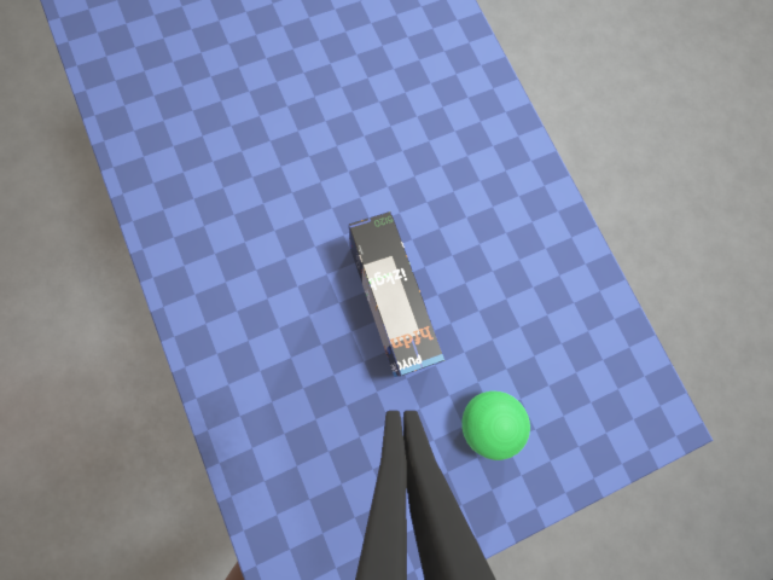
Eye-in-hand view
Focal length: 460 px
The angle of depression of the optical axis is 78 degrees.
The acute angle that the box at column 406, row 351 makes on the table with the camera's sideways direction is 71 degrees.
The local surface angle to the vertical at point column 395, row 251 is 90 degrees.
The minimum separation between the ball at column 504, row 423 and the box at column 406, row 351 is 0.052 m.
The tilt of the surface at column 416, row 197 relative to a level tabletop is 0 degrees.
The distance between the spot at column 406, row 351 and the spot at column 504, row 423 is 0.115 m.
